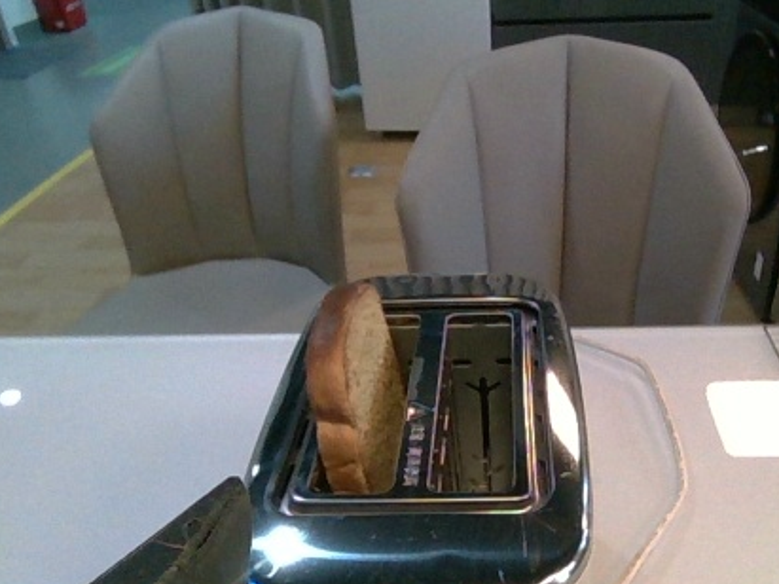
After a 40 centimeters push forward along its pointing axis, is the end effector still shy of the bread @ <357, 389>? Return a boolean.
False
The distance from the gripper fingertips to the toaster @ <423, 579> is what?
Something like 194 millimeters.
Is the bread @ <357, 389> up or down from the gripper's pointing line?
In the gripper's frame, the vertical direction toward the bread @ <357, 389> is down.
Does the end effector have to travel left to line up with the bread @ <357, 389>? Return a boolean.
True
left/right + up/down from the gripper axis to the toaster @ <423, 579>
You'd move 36 millimeters to the left and 147 millimeters down.
